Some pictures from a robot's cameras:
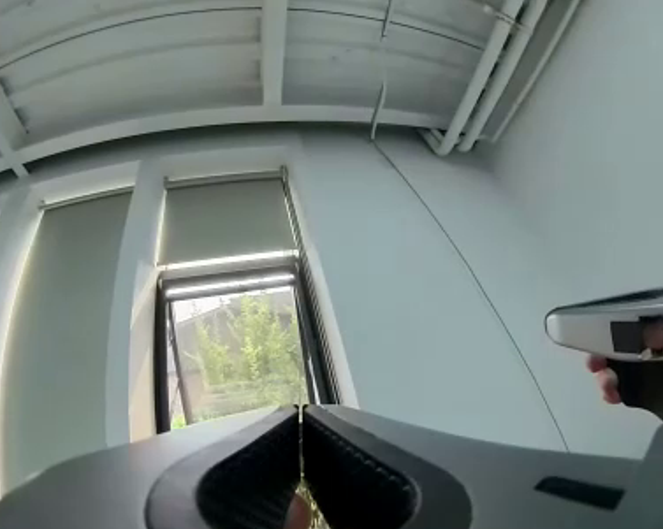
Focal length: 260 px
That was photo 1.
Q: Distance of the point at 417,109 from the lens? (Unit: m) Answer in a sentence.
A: It's about 1.75 m away.
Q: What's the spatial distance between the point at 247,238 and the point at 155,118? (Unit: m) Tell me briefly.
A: approx 0.87 m
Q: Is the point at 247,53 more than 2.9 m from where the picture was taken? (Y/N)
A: N
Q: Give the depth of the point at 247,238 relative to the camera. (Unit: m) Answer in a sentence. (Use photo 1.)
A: It's 1.34 m away.
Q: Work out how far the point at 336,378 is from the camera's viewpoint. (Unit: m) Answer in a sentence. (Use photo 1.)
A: The point at 336,378 sits about 1.05 m away.
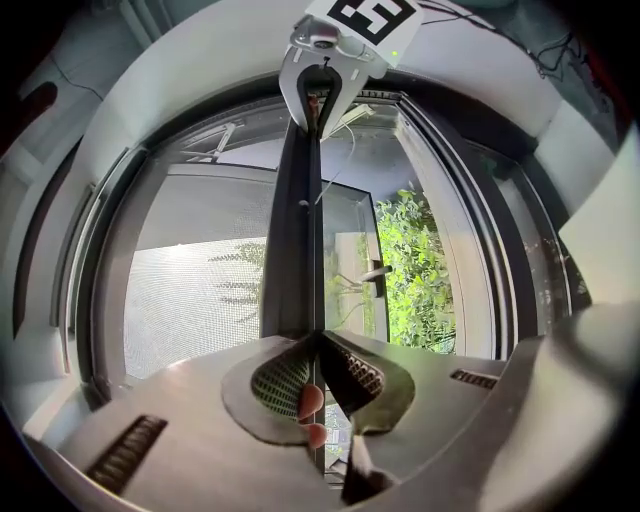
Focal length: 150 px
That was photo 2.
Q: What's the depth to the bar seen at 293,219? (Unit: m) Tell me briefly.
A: About 0.13 m.
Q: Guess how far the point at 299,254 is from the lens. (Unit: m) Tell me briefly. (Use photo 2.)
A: Roughly 0.12 m from the viewpoint.
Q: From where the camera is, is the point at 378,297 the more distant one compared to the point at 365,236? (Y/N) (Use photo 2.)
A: N
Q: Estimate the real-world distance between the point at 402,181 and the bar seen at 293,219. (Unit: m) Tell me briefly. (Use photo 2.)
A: Around 0.70 m.
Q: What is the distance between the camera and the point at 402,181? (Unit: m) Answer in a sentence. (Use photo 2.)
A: It's 0.60 m away.
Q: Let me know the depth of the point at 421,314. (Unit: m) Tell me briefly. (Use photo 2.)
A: Roughly 0.43 m.
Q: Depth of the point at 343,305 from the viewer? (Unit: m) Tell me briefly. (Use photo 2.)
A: Around 0.44 m.
